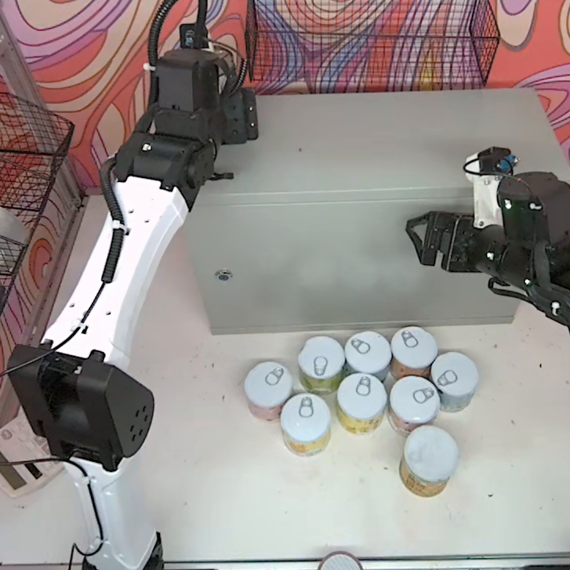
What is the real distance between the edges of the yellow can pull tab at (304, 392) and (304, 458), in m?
0.095
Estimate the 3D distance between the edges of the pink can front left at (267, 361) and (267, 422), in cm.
9.3
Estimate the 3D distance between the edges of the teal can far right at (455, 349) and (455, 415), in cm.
10.2
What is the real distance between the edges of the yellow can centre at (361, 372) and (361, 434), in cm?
9.1
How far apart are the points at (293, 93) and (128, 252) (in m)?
0.664
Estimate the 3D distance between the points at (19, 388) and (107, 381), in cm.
8.4
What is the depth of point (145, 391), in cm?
53.6
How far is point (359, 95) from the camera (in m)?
1.102
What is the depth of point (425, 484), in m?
0.792
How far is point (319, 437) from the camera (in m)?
0.843
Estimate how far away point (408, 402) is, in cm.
87.1
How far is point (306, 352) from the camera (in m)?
0.926
